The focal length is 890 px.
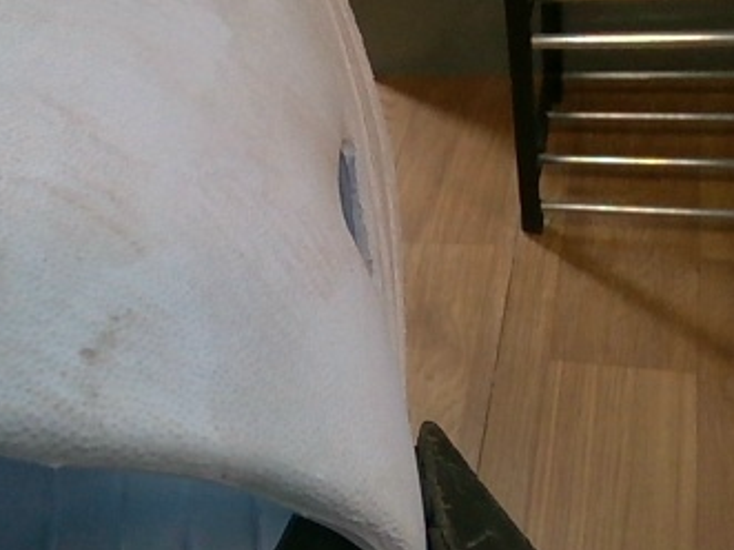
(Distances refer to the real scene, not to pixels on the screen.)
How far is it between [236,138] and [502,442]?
1.871 ft

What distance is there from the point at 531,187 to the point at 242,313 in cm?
69.1

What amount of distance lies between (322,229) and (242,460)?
2.5 cm

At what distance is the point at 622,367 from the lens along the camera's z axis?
64.6cm

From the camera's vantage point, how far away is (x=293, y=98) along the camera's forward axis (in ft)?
0.295

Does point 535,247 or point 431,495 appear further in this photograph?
point 535,247

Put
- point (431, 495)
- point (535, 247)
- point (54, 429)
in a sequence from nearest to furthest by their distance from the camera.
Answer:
1. point (54, 429)
2. point (431, 495)
3. point (535, 247)

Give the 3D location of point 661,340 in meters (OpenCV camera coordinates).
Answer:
(0.214, 0.047, 0.657)

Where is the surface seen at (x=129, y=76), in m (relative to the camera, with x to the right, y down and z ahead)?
(-0.020, -0.017, 0.075)

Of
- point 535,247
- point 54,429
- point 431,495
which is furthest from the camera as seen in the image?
point 535,247

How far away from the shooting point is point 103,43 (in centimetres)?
7.5

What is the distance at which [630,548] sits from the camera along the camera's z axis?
56.6 centimetres

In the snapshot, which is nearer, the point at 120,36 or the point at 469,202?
the point at 120,36

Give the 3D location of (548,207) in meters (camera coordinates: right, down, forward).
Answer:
(0.150, -0.057, 0.742)

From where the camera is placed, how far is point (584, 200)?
30.09 inches

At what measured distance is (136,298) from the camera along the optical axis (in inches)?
2.54

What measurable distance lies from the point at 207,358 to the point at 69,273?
12 mm

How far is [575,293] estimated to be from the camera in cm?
69.7

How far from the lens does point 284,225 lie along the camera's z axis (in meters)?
0.078

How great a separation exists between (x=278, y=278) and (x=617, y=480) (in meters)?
0.564

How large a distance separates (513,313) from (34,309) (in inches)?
25.53

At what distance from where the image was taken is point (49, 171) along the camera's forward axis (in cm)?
6.6

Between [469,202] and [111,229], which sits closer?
[111,229]
